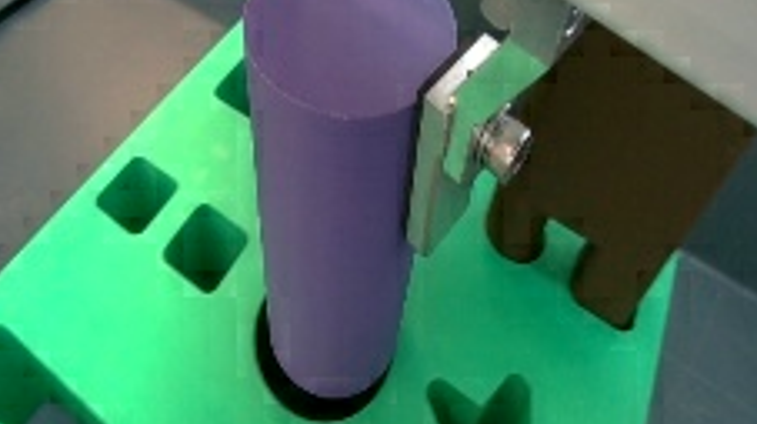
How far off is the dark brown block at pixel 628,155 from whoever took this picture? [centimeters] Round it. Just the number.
16

